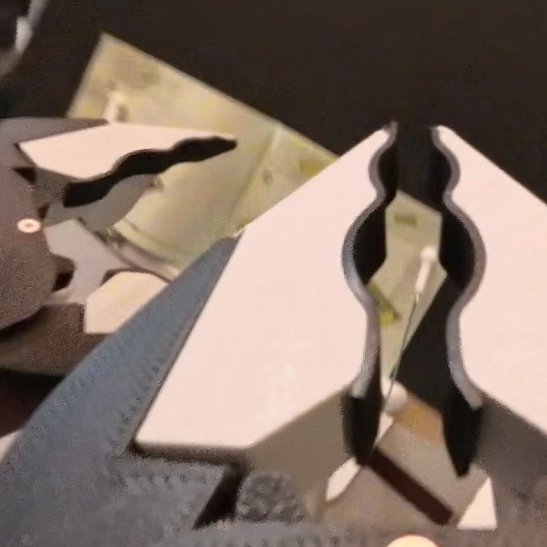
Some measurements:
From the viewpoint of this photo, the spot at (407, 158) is 32.1 cm away.
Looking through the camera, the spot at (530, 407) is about 6.6 cm away.
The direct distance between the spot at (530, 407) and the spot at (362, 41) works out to 29.9 cm.
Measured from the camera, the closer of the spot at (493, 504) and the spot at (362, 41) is the spot at (362, 41).
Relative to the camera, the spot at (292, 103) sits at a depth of 34.5 cm.
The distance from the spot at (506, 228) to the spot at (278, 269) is 3.8 cm.
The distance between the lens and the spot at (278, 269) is 9.2 cm.
